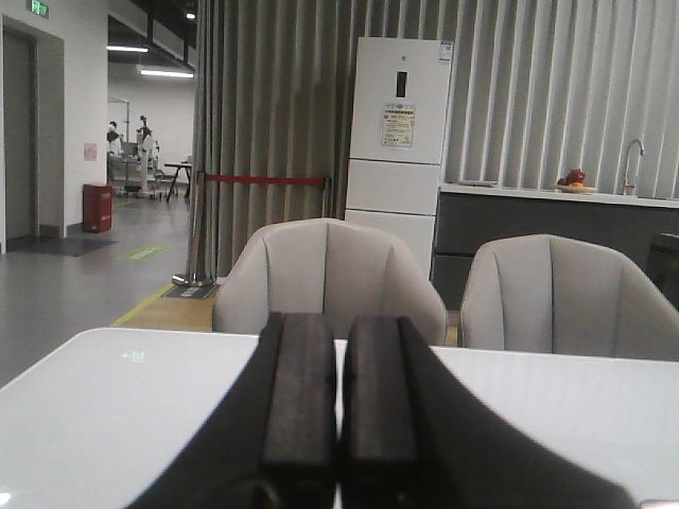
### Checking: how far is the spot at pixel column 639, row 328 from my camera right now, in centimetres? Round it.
approximately 112 centimetres

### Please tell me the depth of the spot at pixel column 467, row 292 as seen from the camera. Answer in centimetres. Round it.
approximately 115 centimetres

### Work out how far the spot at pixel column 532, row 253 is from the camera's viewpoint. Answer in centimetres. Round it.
approximately 123 centimetres

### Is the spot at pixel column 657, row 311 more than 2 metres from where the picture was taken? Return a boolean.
false

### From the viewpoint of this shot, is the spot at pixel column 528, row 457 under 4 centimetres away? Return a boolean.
false

